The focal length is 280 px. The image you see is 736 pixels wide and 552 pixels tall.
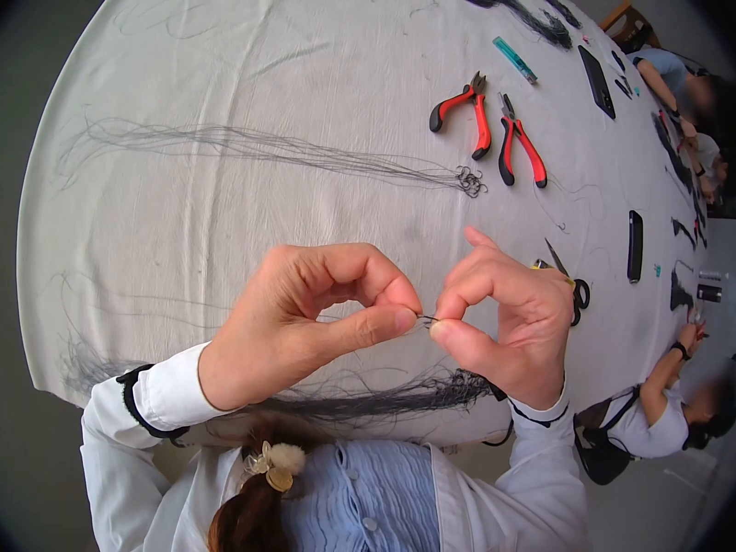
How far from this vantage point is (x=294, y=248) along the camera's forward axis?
0.127 m

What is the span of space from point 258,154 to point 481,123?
228 millimetres

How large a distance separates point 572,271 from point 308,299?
1.188ft

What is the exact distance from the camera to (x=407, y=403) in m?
0.269

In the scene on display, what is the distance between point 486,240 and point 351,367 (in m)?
0.164

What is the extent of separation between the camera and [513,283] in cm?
12.0

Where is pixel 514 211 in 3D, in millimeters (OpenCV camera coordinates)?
(166, -73, 285)

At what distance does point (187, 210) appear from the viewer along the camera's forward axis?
20.9 cm

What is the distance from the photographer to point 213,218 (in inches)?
8.50

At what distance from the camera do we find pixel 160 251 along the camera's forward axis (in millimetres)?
205

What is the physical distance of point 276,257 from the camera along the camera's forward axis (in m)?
0.125

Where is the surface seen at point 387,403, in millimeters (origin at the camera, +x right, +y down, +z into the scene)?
(21, 129, 266)

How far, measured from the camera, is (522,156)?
0.283 metres

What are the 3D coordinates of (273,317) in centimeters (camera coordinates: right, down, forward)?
(-4.1, 1.8, 11.8)

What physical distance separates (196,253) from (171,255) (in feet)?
0.085

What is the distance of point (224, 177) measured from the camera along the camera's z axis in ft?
0.702
